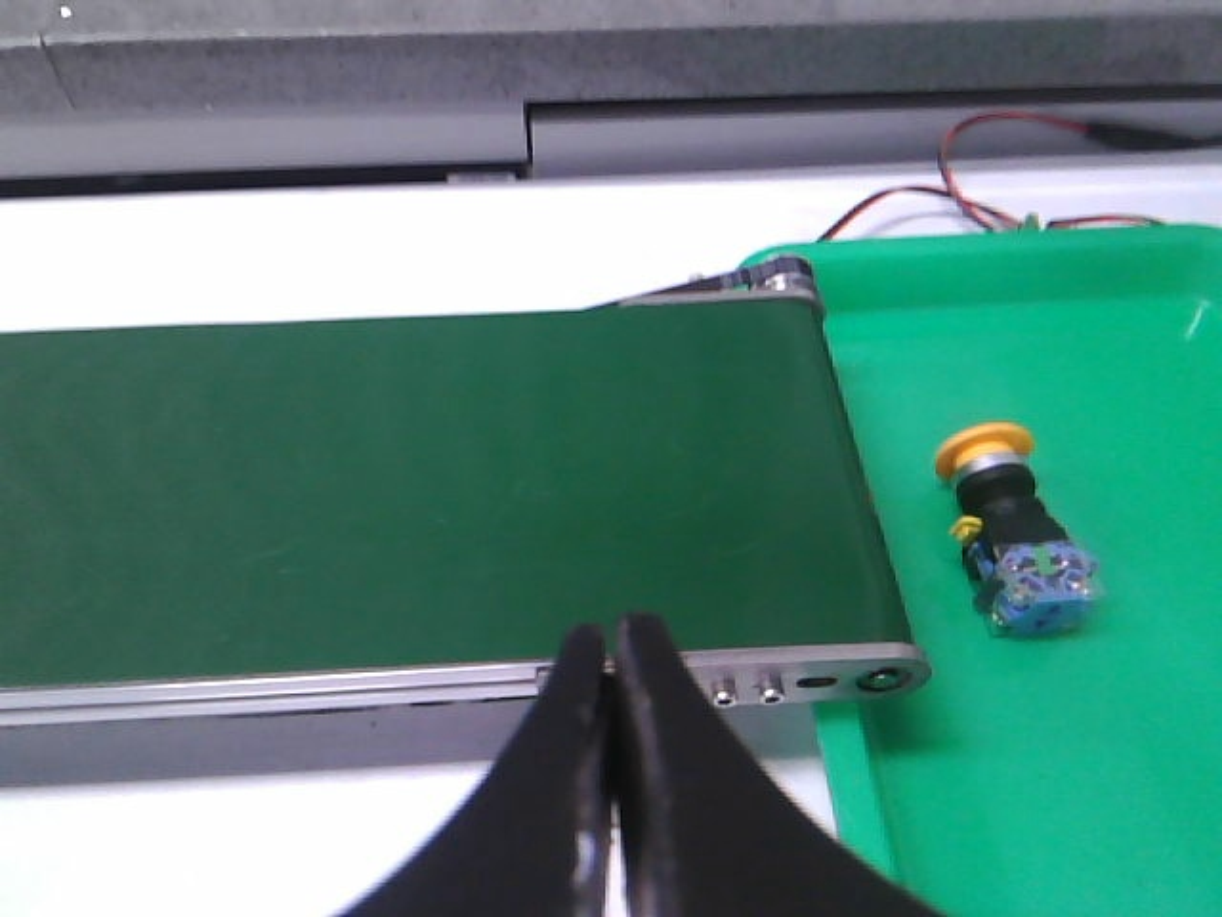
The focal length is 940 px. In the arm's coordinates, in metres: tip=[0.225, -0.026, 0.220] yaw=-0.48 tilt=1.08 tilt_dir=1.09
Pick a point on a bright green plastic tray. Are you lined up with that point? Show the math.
Bright green plastic tray: at (1037, 784)
Where the gripper would land if lowered straight down: below the picture
Error right in the picture: about 0.134 m
Error up in the picture: about 0.067 m
Picture right, in the arm's axes = (cos(yaw), sin(yaw)) = (cos(-0.48), sin(-0.48)) = (0.887, -0.462)
Picture up, in the arm's axes = (-sin(yaw), cos(yaw)) = (0.462, 0.887)
Move = error right * picture right + error up * picture up = 0.134 * (0.887, -0.462) + 0.067 * (0.462, 0.887) = (0.150, -0.002) m
New position = tip + move = (0.225, -0.026) + (0.150, -0.002) = (0.375, -0.028) m
Length of the move = sqrt(0.150^2 + (-0.002)^2) = 0.150 m
Lined up (within 0.02 m)? 0.150 >= 0.02, so no
